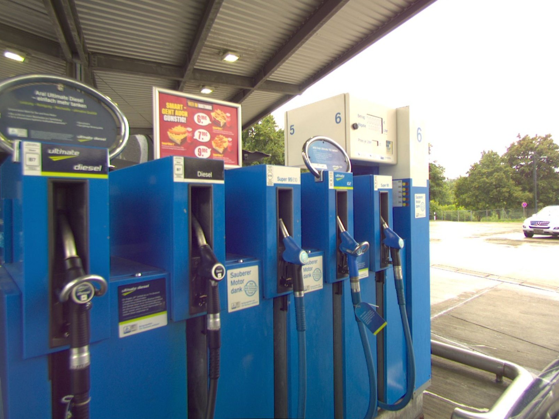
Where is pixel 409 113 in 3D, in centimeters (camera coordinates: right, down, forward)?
(81, -58, 218)

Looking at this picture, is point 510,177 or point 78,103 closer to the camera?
point 78,103

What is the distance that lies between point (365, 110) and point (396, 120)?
551 millimetres

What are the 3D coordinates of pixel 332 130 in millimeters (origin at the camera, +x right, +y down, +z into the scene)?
(299, -433, 1984)

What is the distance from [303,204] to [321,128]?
51 cm

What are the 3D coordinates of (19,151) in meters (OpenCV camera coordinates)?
(-1.50, -0.32, 1.95)

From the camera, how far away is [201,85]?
59.2 inches

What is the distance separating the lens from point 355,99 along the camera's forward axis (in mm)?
1815

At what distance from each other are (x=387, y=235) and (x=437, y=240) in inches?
117

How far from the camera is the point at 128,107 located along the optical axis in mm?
1048

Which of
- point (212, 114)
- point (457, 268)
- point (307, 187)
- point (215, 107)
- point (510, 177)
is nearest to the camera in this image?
point (212, 114)

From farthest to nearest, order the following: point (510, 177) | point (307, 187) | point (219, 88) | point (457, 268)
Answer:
point (510, 177)
point (457, 268)
point (307, 187)
point (219, 88)

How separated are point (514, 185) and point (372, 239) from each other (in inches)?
1688

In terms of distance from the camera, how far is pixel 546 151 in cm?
4887

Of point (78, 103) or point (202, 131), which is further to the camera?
point (202, 131)

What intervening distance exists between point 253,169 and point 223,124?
12.2 inches

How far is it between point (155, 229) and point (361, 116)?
60.6 inches

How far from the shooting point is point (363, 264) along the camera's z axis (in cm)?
923

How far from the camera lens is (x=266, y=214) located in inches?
83.7

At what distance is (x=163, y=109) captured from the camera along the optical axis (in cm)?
142

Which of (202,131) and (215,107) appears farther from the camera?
(215,107)

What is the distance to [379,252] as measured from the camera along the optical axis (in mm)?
11384

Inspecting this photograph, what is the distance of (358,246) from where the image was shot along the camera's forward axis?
12.8m
